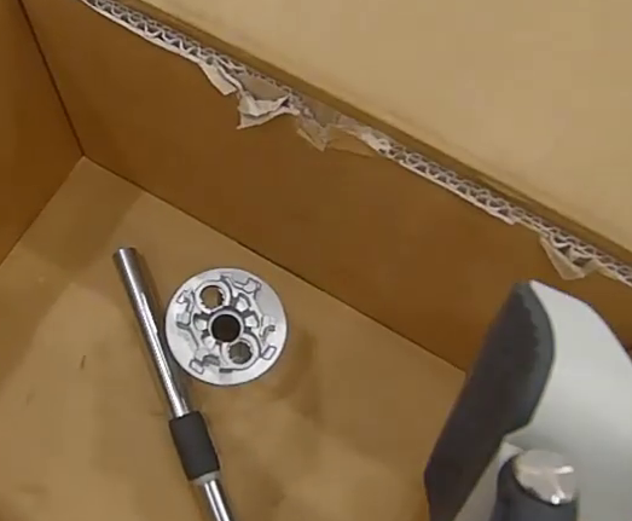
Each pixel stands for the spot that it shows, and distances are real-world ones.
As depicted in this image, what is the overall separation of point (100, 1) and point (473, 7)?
5.38 inches

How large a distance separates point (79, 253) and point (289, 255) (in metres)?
0.127

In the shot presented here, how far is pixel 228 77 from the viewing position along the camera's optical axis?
0.212 metres

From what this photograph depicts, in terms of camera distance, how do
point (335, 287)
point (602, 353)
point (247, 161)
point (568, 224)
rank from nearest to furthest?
point (602, 353)
point (568, 224)
point (247, 161)
point (335, 287)

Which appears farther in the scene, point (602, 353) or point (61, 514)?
point (61, 514)

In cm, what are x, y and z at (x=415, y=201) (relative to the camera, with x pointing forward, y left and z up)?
(22.5, -3.5, 1.9)

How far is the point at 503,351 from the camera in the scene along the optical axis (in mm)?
98

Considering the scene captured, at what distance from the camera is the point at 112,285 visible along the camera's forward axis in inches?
13.13

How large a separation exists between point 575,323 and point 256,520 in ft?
0.837

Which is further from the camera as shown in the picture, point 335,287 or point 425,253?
point 335,287

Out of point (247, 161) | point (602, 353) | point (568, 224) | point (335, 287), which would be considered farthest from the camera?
point (335, 287)

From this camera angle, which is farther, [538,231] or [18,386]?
[18,386]

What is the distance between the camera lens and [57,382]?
311mm

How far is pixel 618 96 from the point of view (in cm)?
20.7

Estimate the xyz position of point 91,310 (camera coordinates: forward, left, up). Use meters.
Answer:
(0.327, 0.132, -0.033)

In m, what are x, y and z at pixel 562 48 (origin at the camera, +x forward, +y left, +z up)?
(0.208, -0.082, 0.069)

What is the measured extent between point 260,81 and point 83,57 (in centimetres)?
9.7

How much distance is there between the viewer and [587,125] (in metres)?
0.206

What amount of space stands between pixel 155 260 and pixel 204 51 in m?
0.162

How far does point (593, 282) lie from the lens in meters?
0.217

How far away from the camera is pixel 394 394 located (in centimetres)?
33.8

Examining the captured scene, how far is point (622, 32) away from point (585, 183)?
0.177 ft

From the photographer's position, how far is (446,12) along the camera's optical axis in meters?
0.209
